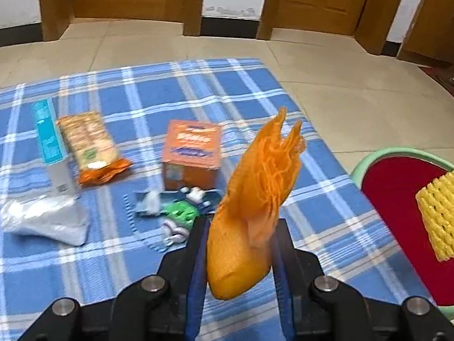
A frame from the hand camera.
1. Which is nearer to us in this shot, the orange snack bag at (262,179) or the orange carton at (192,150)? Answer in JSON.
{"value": "orange snack bag"}
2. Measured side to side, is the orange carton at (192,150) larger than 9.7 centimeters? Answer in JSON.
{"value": false}
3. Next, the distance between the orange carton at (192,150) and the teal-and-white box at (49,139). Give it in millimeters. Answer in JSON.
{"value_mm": 119}
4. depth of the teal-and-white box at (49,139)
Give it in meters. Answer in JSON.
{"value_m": 0.207}
